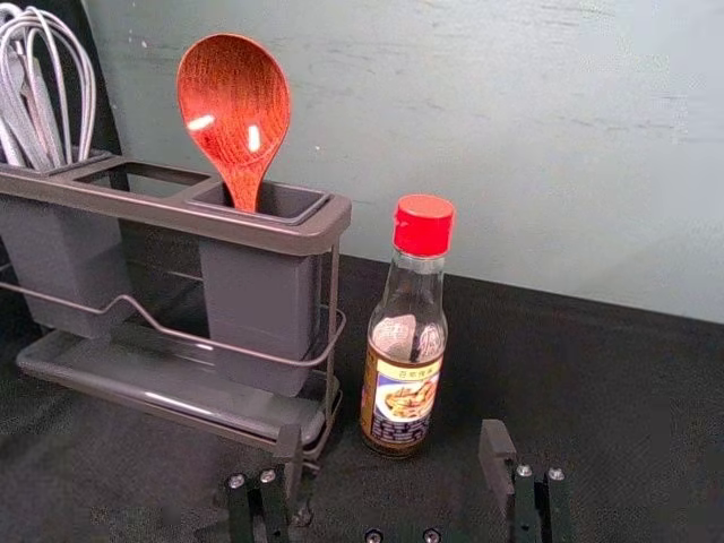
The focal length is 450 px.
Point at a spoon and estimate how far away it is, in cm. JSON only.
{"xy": [235, 112], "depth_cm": 24.5}
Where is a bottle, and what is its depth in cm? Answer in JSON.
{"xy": [404, 352], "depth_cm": 24.3}
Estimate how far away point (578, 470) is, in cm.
29.9
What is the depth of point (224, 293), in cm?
24.6
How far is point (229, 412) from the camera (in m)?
0.299
